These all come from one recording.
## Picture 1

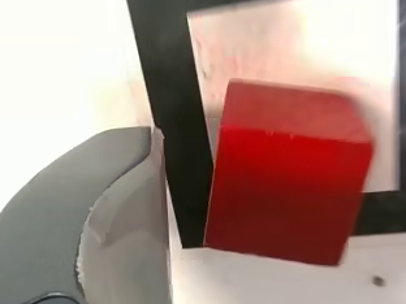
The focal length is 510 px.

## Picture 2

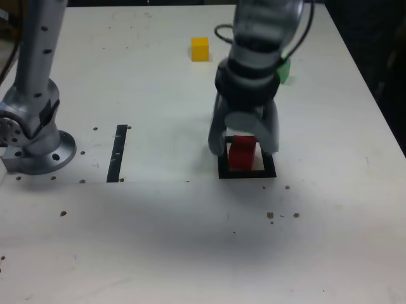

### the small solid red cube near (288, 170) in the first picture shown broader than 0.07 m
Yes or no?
No

